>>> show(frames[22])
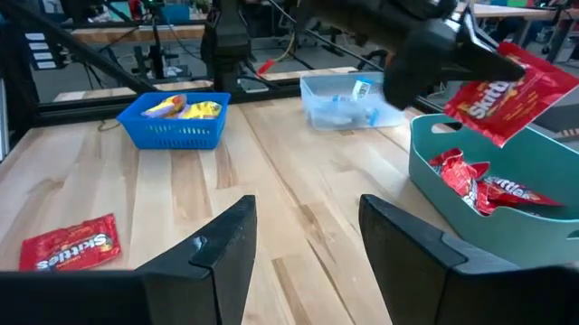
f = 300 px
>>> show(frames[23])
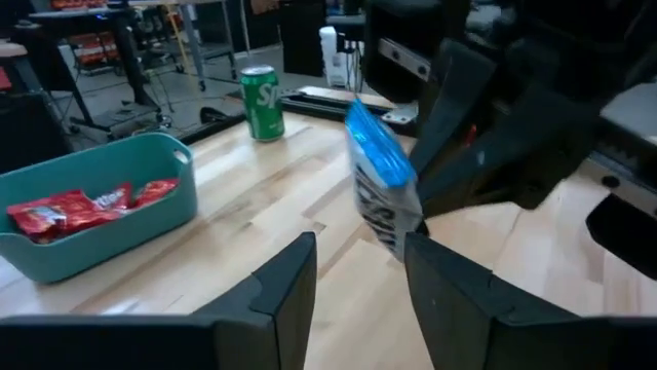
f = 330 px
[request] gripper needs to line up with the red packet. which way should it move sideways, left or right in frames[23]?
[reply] Left.
